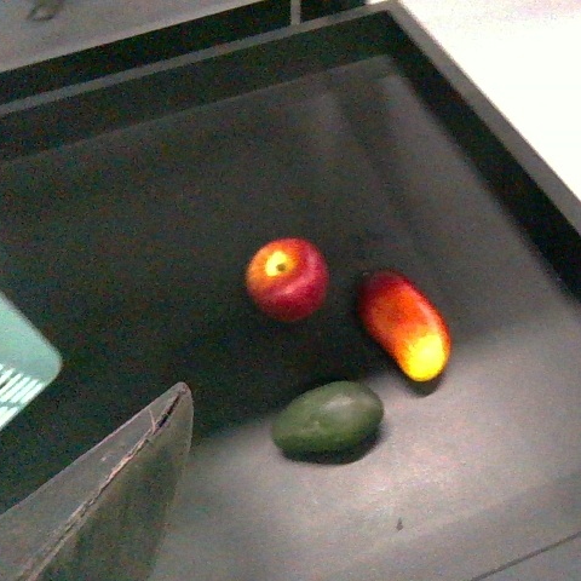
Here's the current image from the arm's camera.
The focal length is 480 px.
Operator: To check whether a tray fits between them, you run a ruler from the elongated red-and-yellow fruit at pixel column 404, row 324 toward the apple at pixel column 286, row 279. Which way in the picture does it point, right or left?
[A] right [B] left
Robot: B
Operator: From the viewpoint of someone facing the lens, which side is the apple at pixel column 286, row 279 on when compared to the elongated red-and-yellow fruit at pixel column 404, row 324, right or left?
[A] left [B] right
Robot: B
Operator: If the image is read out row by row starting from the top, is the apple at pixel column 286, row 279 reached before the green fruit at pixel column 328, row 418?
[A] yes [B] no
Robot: A
